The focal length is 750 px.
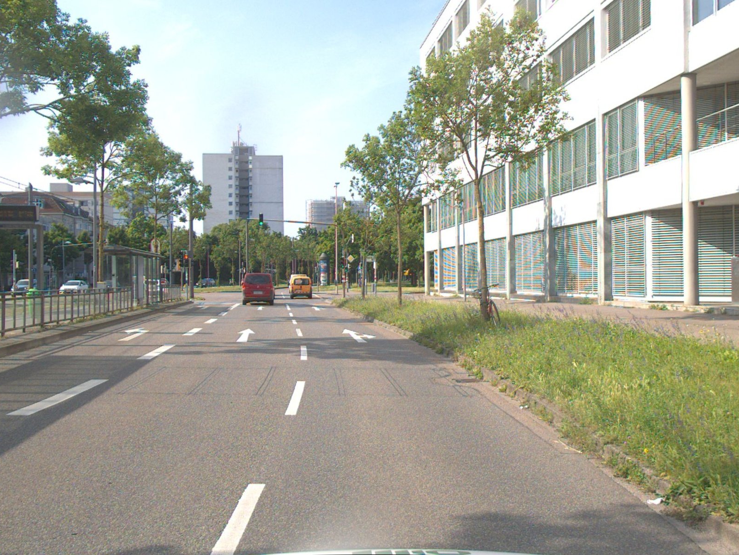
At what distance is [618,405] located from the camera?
7348 mm

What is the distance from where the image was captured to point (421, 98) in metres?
17.4

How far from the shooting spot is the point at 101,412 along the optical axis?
8547mm

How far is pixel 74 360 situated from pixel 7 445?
7457 millimetres

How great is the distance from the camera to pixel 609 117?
86.7 feet

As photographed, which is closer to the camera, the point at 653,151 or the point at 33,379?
the point at 33,379

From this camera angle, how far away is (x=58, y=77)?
14.8 metres

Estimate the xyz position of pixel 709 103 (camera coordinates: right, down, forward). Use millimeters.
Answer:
(11754, -5733, 25735)

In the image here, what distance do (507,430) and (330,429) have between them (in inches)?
72.4

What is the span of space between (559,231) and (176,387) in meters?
23.9

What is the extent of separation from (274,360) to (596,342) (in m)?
6.02

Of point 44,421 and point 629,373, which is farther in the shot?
point 629,373

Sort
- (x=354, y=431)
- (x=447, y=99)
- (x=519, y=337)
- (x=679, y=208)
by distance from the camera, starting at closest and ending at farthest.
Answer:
(x=354, y=431) < (x=519, y=337) < (x=447, y=99) < (x=679, y=208)

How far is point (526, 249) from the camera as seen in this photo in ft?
117

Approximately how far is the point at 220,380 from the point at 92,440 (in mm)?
4392

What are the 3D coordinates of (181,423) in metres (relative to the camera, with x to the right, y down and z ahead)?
(-2.03, 1.50, 8.07)

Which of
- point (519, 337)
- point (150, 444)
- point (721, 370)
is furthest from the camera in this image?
point (519, 337)

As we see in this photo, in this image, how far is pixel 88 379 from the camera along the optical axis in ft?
37.1

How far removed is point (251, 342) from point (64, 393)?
8.21 meters

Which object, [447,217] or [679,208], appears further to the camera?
[447,217]

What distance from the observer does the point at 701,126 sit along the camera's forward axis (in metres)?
22.8

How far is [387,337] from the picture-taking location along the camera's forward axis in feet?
66.6

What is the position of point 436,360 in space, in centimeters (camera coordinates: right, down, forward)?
(134, 156, 1480)
